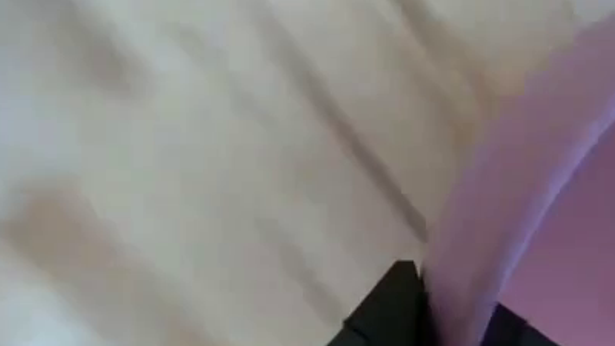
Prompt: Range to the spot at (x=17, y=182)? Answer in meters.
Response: About 0.191 meters

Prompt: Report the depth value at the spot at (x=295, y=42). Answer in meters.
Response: About 0.163 meters

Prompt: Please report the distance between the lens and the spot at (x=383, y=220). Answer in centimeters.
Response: About 16.6 centimeters

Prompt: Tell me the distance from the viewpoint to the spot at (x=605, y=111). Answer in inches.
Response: About 2.4 inches

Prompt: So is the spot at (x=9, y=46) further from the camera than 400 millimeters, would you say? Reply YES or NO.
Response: NO

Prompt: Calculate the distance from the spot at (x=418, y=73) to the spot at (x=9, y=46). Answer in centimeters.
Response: About 13.6 centimeters

